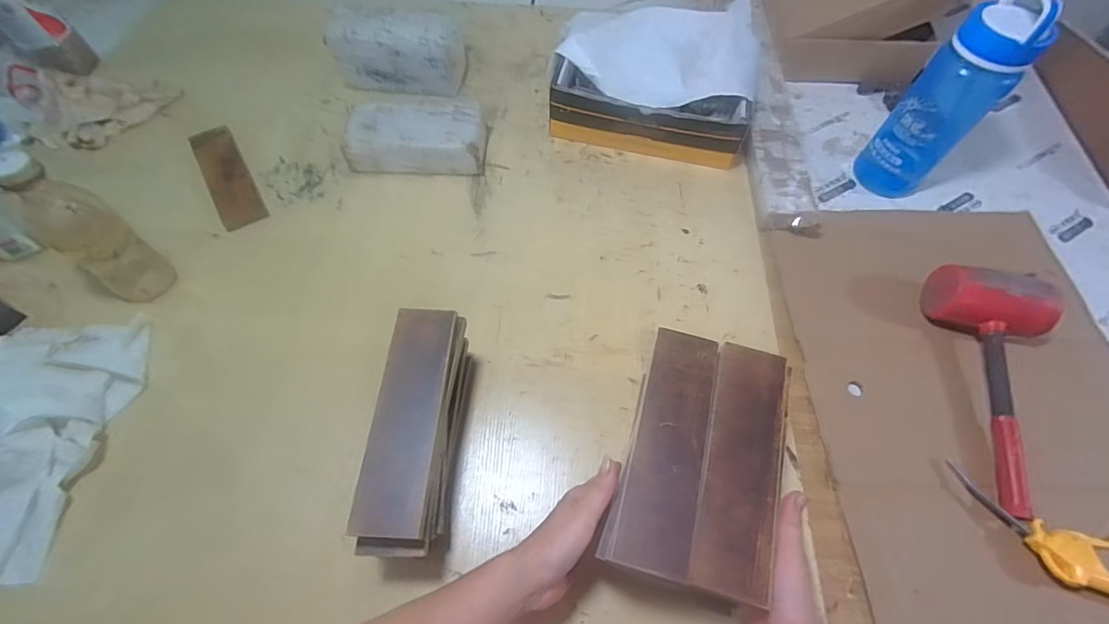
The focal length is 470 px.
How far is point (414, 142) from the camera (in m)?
0.716
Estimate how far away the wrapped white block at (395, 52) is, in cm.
82.4
